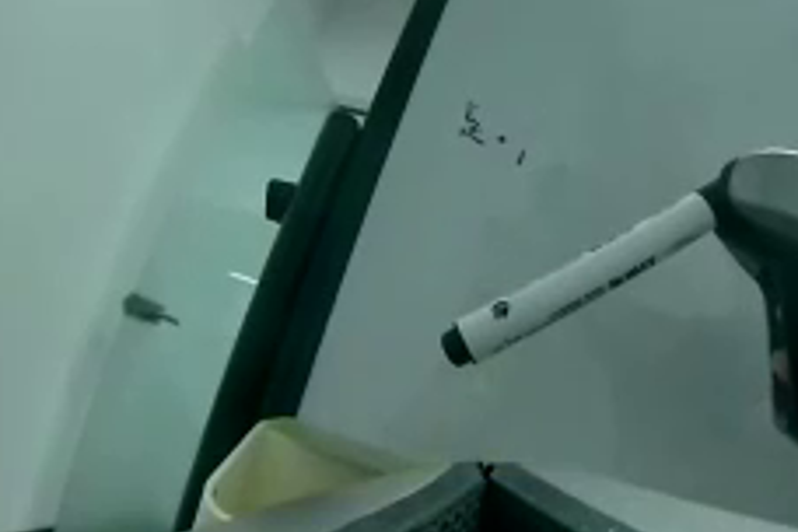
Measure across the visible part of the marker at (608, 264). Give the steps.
Physical span ~ 11.0 cm
Edges: (445, 353), (710, 210)
Span in the image = sqrt((710 - 445)**2 + (353 - 210)**2) = 301 px
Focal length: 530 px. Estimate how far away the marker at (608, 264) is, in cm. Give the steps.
Depth = focal length * physical span / span in the image = 530 * 11.0 / 301 = 19.4 cm
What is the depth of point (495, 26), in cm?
34.8
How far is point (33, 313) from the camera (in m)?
1.309
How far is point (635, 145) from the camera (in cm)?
33.0
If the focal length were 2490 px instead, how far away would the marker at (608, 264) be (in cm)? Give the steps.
Depth = focal length * physical span / span in the image = 2490 * 11.0 / 301 = 91.0 cm
